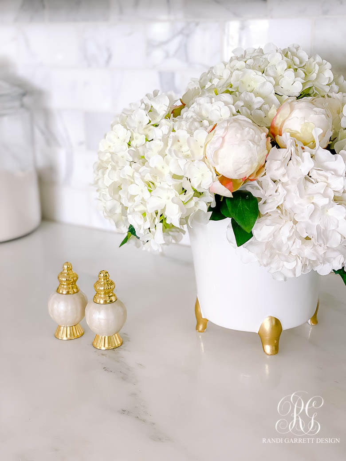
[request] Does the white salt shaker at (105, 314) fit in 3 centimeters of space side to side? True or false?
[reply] False.
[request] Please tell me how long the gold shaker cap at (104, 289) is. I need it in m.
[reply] ~0.039 meters.
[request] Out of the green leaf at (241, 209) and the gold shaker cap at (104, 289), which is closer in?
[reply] The green leaf.
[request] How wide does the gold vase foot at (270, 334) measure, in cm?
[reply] ~2.6 centimeters.
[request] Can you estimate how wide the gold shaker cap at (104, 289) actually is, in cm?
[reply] ~2.2 centimeters.
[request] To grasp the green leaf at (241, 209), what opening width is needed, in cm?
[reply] ~3.8 centimeters.
